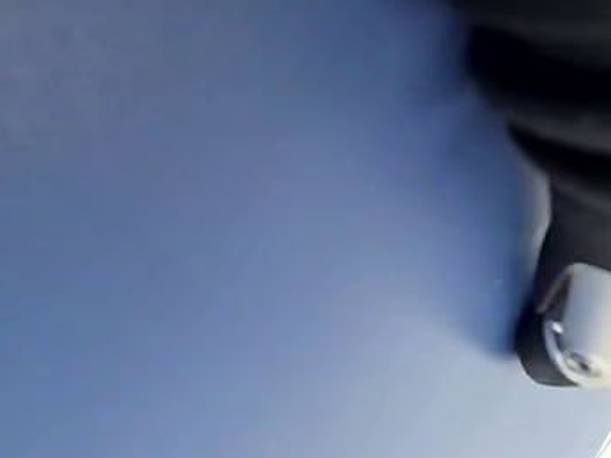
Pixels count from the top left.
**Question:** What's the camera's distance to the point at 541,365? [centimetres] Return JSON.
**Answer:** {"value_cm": 9.1}

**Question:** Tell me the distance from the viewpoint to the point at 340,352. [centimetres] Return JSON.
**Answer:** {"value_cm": 7.3}

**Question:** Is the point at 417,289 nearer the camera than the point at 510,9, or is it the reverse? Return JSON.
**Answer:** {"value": "point at 510,9"}

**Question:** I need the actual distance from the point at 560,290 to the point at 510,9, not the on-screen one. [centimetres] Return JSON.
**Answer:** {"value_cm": 4.4}

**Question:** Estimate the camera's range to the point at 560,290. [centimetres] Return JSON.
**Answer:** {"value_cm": 7.7}

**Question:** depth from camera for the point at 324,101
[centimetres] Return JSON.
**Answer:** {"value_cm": 5.5}

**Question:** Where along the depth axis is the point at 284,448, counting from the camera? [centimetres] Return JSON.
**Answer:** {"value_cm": 7.2}

